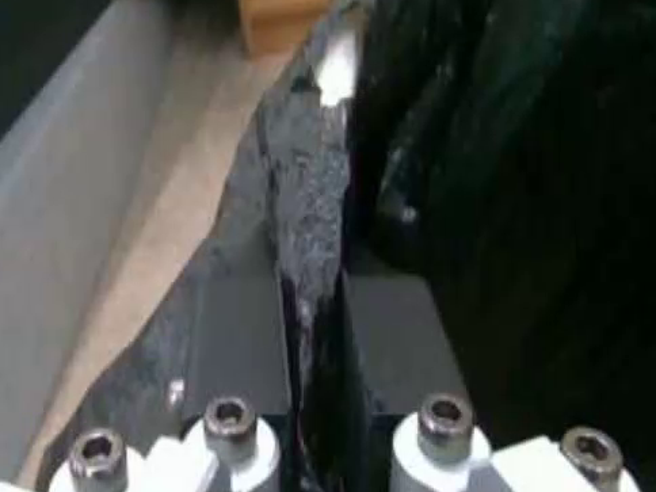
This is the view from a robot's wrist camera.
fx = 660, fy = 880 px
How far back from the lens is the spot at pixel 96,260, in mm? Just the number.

773

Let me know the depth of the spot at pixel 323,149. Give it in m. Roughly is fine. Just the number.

0.14

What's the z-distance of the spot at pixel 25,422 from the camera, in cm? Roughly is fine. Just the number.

62

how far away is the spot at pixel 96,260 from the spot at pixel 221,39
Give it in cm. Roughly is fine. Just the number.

52

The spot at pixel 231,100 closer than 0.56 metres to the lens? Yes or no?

No.

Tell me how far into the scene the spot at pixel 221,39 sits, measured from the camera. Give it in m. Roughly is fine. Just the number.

1.19

